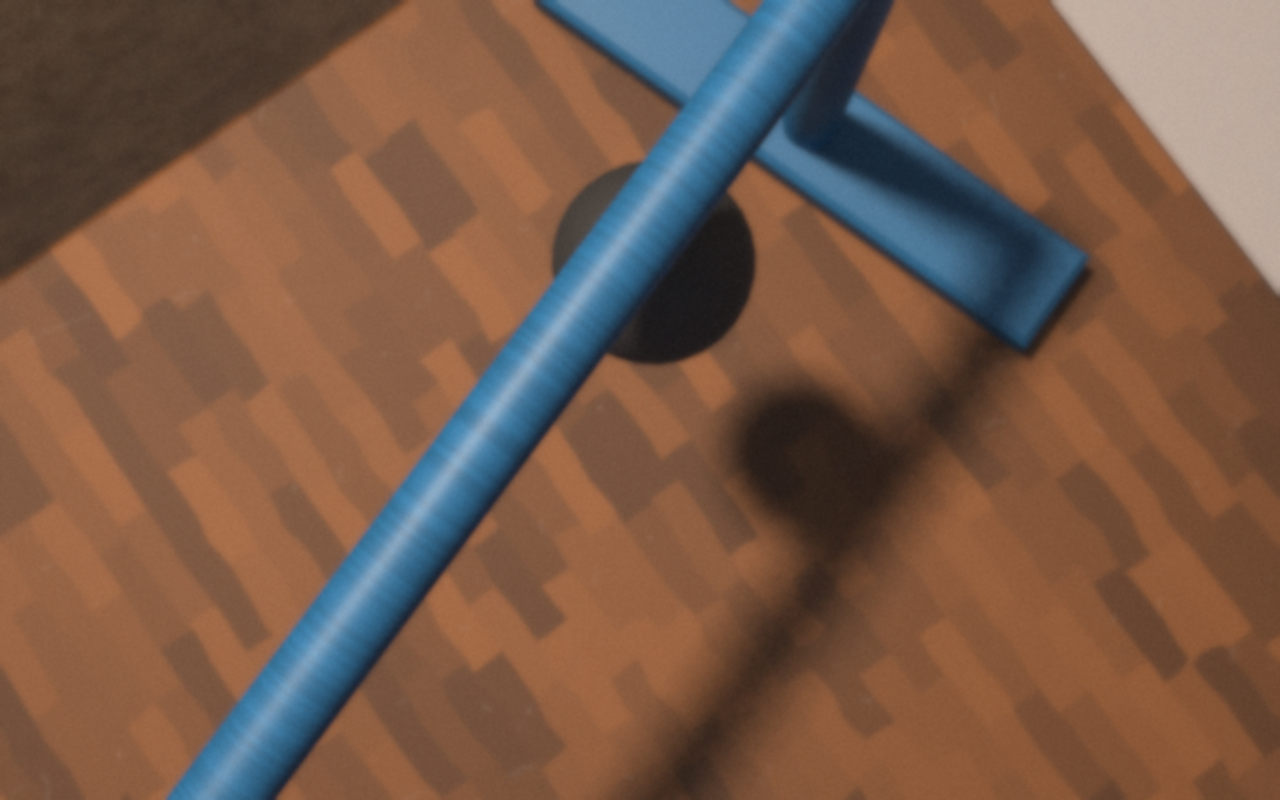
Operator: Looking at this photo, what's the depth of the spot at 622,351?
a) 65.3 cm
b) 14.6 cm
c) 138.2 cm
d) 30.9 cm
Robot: d
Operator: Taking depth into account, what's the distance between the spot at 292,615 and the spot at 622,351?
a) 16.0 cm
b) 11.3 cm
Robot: a
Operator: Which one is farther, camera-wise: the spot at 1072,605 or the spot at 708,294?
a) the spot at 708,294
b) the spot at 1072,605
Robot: b
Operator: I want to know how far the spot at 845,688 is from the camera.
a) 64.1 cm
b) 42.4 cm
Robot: b
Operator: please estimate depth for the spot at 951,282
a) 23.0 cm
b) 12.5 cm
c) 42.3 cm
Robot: c
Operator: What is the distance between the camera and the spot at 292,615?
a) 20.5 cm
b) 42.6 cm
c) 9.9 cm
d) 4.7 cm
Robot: b
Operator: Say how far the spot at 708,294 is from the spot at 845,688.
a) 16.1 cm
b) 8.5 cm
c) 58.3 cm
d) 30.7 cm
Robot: a
